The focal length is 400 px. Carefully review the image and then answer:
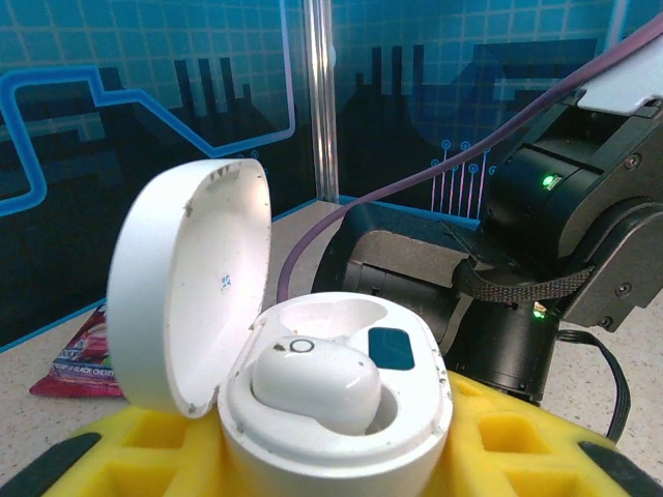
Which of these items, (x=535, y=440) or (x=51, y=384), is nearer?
(x=535, y=440)

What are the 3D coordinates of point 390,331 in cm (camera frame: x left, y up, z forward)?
(-1.2, -1.7, 8.0)

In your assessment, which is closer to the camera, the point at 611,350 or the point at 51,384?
the point at 51,384

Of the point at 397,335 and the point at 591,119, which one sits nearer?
the point at 397,335

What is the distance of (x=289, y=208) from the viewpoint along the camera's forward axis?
876mm

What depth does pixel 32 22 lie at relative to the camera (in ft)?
1.497

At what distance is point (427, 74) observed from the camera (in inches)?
28.24

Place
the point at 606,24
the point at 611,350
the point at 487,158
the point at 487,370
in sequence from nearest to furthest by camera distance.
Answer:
the point at 487,370
the point at 611,350
the point at 606,24
the point at 487,158

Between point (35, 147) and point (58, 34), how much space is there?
0.451 ft

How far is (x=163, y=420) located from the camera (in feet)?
0.217

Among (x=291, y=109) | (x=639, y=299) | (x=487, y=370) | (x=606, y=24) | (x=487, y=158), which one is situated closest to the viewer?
(x=639, y=299)

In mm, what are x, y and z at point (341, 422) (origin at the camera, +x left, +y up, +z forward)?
(-1, -25, 58)

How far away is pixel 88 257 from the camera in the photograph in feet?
1.828

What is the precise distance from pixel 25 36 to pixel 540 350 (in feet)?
1.944

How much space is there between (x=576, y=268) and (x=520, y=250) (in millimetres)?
36

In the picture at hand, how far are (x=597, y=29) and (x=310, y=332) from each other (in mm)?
681

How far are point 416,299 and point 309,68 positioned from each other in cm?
75.6

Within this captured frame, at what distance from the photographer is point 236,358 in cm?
7.5

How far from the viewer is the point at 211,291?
0.072 metres

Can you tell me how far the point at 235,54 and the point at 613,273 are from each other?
68.3cm

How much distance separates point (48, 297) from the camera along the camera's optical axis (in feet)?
1.724

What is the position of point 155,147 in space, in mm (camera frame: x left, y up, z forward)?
(264, 151, 604)

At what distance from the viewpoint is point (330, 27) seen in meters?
0.789
